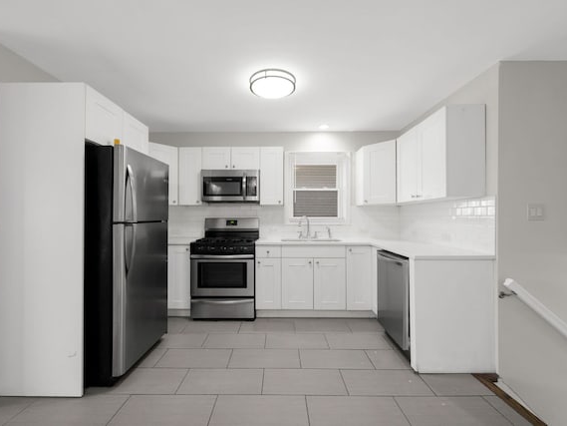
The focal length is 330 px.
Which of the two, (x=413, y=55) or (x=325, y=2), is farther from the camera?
(x=413, y=55)

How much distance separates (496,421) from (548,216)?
1.52m

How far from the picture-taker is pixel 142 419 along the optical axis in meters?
2.01

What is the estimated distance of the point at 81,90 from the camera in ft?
7.22

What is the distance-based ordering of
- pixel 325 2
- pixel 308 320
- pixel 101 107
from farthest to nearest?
pixel 308 320 > pixel 101 107 > pixel 325 2

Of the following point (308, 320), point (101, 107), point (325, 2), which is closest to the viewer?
point (325, 2)

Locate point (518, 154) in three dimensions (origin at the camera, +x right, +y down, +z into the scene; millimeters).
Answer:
(1794, -449, 2597)

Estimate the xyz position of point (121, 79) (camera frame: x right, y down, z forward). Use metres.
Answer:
(-1.42, -1.17, 2.86)

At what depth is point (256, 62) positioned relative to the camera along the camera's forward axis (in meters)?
2.57

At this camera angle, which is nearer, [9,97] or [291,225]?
[9,97]

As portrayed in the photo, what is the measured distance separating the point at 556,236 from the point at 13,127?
3.98 meters

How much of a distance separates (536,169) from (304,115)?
225 centimetres

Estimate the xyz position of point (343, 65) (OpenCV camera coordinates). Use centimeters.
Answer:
(47, -116, 263)

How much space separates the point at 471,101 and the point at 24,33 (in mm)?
3459

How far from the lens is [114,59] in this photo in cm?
251

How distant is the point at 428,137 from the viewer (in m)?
3.10

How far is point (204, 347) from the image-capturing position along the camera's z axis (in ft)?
10.2

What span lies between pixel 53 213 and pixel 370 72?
2608 millimetres

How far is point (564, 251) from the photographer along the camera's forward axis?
2.57 m

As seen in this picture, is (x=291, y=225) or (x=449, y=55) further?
(x=291, y=225)

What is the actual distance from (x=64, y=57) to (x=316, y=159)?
3.07m

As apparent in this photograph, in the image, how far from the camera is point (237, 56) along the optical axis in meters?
2.47

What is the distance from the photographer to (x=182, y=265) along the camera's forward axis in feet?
13.0
